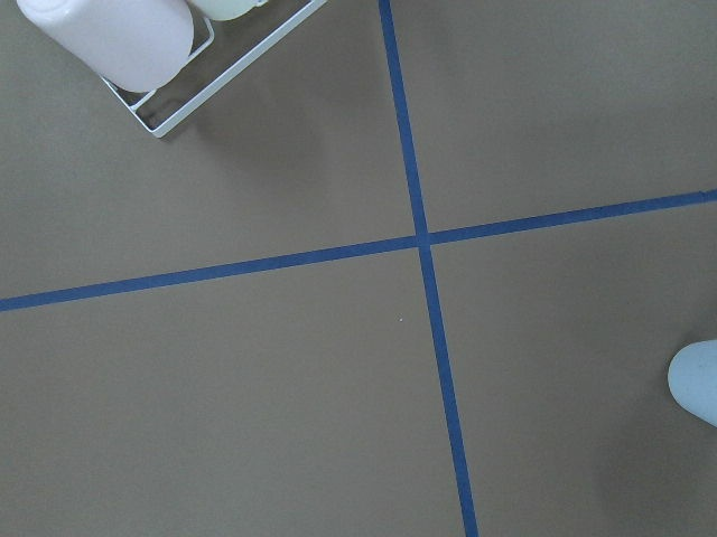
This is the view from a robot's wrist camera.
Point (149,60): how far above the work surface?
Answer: 0.105 m
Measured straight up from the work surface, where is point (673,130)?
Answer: 0.000 m
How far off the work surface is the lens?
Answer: 0.425 m
